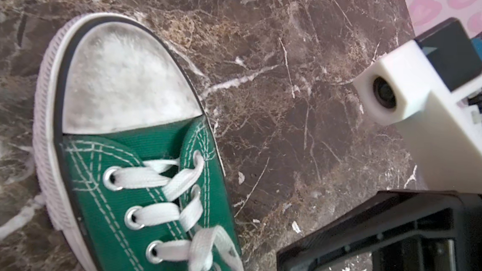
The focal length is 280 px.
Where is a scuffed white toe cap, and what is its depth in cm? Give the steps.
Position in the image: (129, 89)
Edges: (65, 84), (177, 66)
Span in the image = sqrt((177 - 65)^2 + (84 - 66)^2) = 113 px
Actual span ≈ 5.3 cm
Depth = focal length * actual span / span in the image = 280 * 5.3 / 113 = 13.1 cm
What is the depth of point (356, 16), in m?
0.380
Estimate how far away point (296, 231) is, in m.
0.241
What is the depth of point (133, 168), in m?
0.119
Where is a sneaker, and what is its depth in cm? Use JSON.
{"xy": [123, 140], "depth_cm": 12.3}
